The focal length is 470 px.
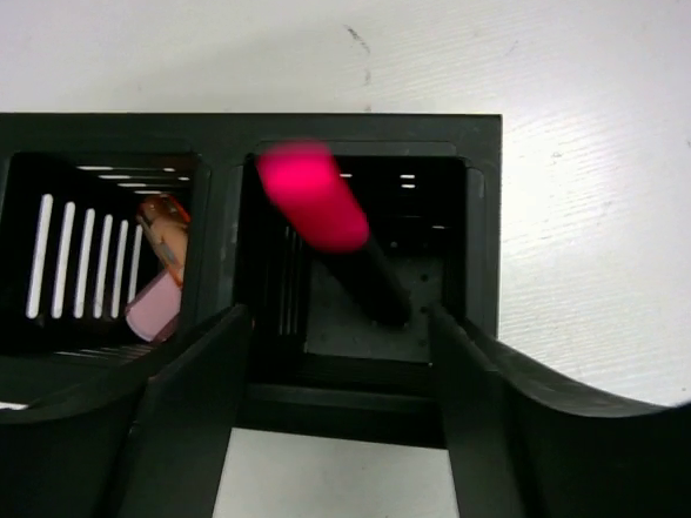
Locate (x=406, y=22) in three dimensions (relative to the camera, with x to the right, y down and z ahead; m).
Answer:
(0.040, -0.155, 0.300)

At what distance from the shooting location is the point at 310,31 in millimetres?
309

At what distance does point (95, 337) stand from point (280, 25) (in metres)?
0.229

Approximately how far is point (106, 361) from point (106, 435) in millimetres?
116

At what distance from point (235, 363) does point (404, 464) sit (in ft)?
0.553

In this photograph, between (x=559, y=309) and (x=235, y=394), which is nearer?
(x=235, y=394)

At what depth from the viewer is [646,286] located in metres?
0.258

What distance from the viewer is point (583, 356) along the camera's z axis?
25.7cm

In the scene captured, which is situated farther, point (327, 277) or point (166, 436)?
point (327, 277)

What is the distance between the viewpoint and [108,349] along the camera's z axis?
21.3 cm

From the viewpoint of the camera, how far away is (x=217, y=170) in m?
0.162

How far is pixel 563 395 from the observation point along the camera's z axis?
0.243 ft

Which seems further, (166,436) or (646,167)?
(646,167)

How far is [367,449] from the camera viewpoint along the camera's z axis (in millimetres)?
267

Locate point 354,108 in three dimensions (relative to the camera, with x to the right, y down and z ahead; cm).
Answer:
(0.6, -9.6, 29.6)

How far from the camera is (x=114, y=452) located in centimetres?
6.9

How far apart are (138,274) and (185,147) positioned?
11.2 centimetres

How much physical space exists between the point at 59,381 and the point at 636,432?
17.3cm

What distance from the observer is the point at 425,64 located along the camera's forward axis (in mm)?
294

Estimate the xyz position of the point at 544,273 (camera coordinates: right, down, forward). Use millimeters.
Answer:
(115, 8, 266)

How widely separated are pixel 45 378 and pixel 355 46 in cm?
25.5

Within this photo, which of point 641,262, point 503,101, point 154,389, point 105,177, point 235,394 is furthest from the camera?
point 503,101

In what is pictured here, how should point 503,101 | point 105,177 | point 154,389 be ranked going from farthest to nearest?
point 503,101 → point 105,177 → point 154,389
